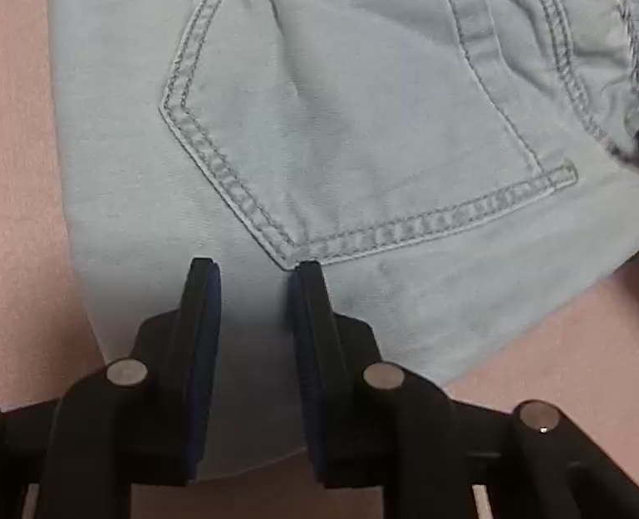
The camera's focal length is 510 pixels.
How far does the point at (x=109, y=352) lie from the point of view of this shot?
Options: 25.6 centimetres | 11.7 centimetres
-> 11.7 centimetres
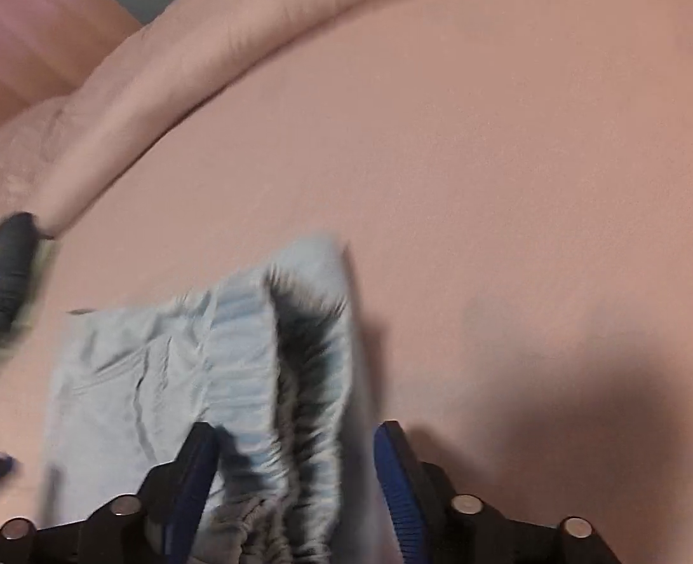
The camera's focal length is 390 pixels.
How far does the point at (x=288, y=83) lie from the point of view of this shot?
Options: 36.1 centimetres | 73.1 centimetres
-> 36.1 centimetres
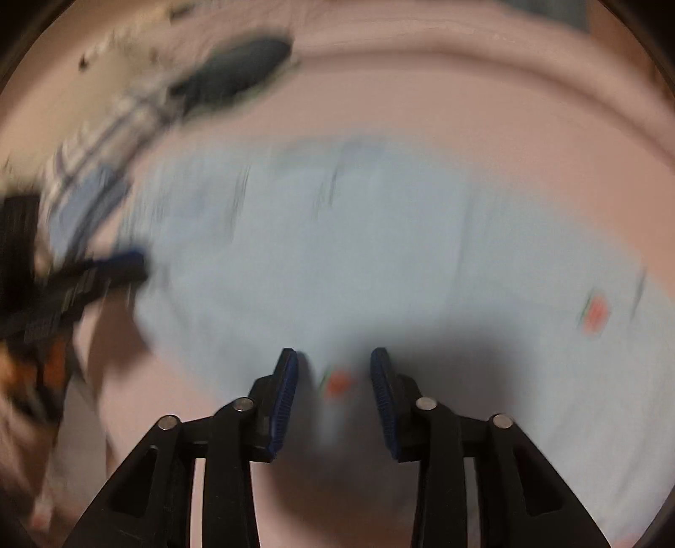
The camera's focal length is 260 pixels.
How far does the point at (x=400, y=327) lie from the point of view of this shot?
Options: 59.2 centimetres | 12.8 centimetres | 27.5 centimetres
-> 12.8 centimetres
